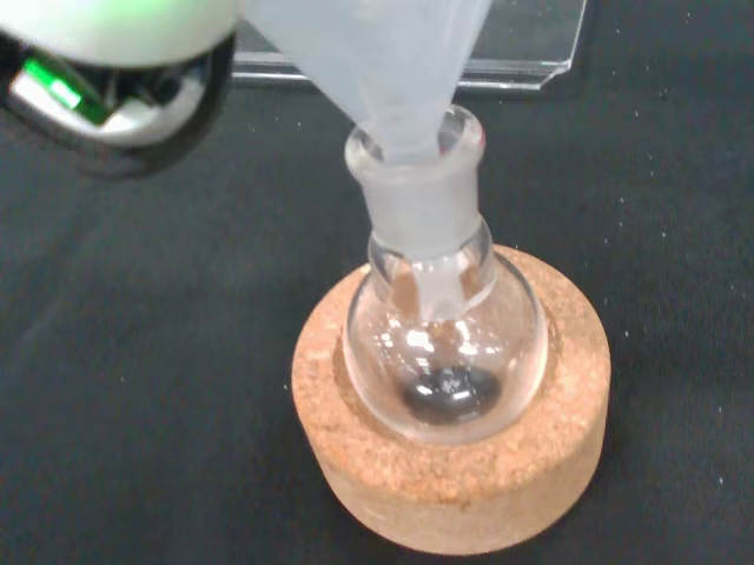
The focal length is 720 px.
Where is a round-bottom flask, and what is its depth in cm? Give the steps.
Position in the image: (449, 376)
Endpoints: (353, 299), (512, 263)
Span in pixels = √((512 - 353)² + (299 - 263)²) = 163 px
True span ≈ 3.8 cm
Distance from the camera = focal length × true span / span in pixels = 720 × 3.8 / 163 = 16.8 cm
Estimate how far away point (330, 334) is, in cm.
18.4
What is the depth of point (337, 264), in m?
0.245
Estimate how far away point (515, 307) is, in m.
0.164
